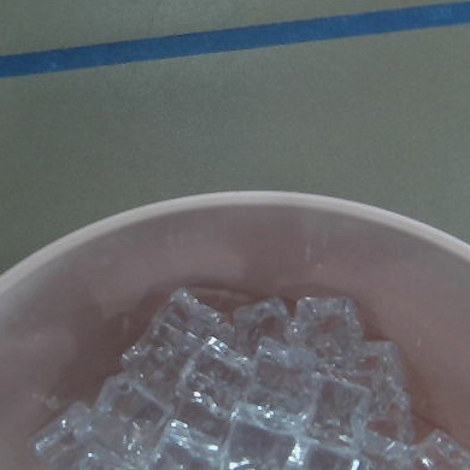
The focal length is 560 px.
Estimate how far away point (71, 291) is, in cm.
15.3
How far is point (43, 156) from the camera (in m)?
0.24
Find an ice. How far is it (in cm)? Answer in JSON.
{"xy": [260, 321], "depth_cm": 19.0}
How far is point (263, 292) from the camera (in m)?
0.19
